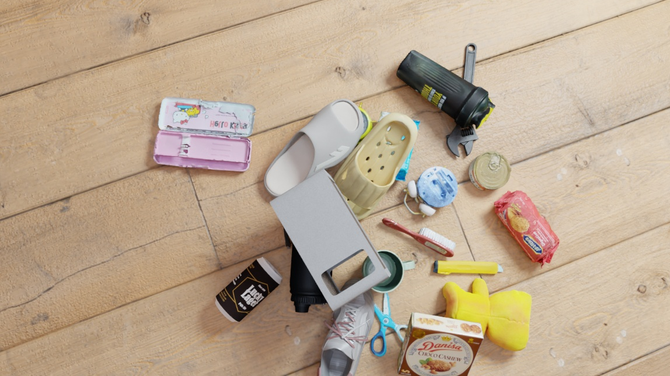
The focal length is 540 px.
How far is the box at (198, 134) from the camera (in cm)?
114.6
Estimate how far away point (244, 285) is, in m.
1.055
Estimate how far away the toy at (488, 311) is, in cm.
112.5
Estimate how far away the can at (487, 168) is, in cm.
119.0
